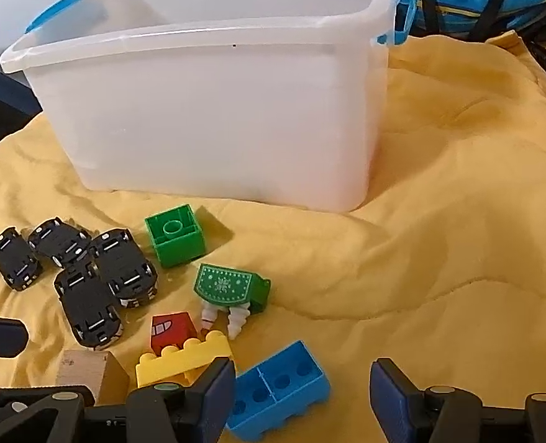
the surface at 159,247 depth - 0.275 m.
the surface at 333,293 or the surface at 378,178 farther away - The surface at 378,178.
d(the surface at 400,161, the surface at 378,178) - 0.025 m.
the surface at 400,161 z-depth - 0.332 m.
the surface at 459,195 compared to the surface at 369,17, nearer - The surface at 369,17.
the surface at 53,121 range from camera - 0.321 m.
